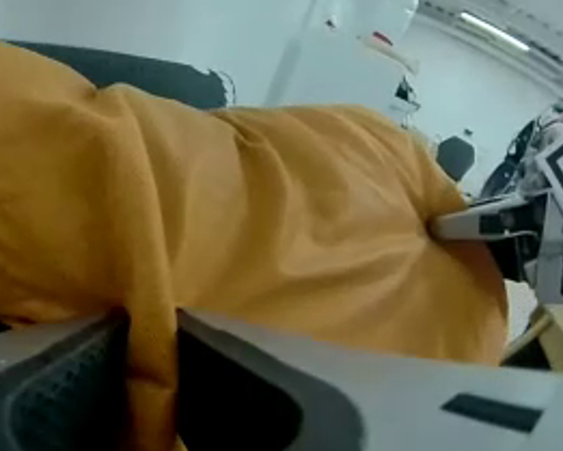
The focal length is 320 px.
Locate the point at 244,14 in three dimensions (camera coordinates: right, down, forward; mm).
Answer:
(-45, -407, 560)

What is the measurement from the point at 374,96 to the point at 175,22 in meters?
0.66

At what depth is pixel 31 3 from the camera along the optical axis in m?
0.18

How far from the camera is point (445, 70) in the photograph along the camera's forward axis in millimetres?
5175

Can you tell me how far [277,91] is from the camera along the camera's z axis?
0.96m

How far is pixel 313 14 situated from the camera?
3.073 feet

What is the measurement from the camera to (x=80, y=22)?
23.9cm

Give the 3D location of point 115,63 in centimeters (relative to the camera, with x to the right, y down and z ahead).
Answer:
(-17.1, -17.5, 29.1)

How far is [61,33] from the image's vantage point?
8.85 inches

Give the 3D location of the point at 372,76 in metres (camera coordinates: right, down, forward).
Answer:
(0.270, -0.392, 0.885)

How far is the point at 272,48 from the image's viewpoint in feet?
2.63

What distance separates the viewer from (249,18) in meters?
0.58

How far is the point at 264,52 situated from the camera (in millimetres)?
761
